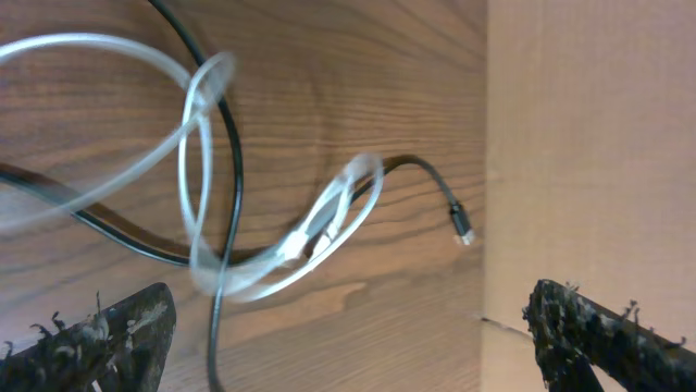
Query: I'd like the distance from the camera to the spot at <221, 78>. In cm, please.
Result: approximately 20.3 cm
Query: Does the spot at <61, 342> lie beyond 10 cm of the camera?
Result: no
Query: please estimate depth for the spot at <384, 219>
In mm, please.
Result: approximately 283 mm
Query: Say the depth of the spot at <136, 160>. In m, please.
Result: approximately 0.181 m
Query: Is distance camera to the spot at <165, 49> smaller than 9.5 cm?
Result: no
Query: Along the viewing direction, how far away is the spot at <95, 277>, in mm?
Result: approximately 173 mm
